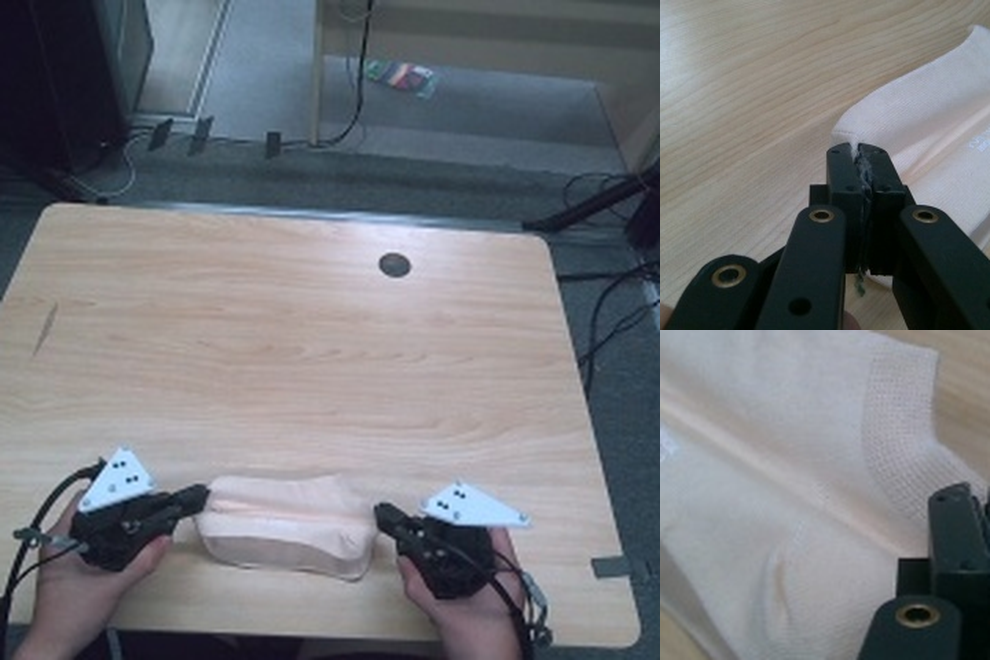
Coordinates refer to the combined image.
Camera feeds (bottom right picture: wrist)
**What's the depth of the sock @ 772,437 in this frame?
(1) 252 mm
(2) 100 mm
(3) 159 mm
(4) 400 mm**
(3) 159 mm

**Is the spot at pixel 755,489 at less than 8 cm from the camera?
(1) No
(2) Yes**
(1) No

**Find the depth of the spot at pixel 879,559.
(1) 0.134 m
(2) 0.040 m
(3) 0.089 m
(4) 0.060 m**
(1) 0.134 m

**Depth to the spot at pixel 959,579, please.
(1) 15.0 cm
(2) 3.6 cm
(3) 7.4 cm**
(3) 7.4 cm

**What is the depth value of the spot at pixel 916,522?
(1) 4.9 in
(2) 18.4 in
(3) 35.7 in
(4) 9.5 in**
(1) 4.9 in

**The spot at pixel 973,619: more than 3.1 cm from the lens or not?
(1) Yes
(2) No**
(1) Yes

